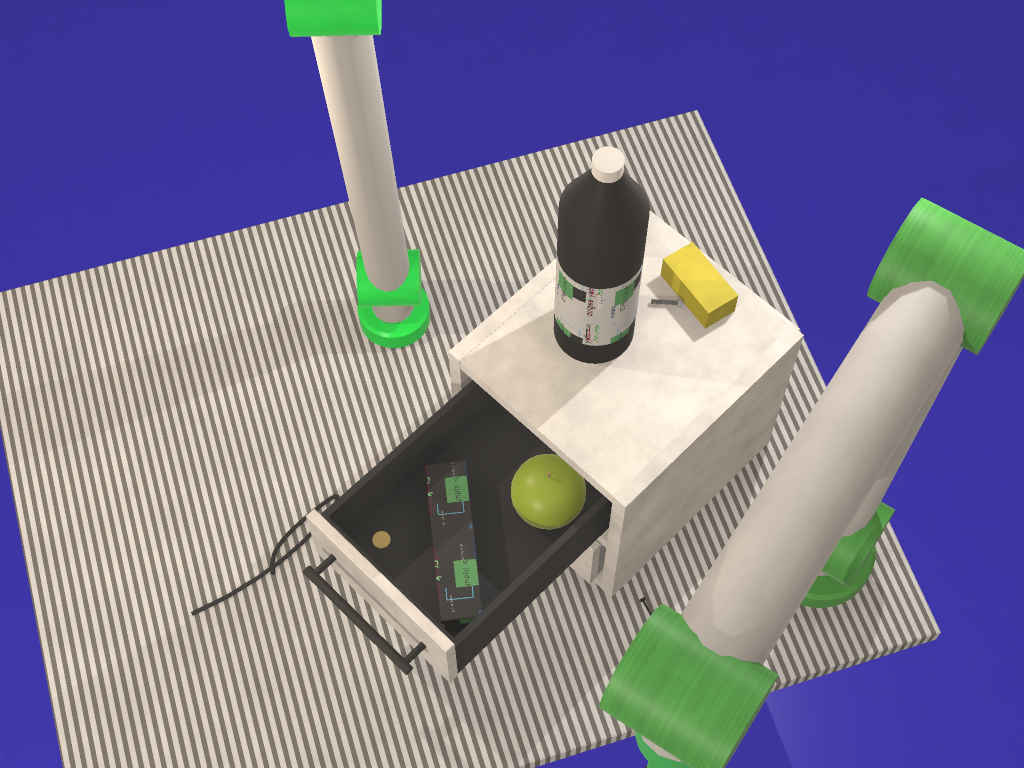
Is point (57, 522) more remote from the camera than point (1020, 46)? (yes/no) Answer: No.
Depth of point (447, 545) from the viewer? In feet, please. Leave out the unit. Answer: 5.5
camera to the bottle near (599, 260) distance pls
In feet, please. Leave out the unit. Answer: 4.9
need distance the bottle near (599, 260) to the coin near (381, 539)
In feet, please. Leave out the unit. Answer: 1.4
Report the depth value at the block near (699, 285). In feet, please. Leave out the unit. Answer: 5.6
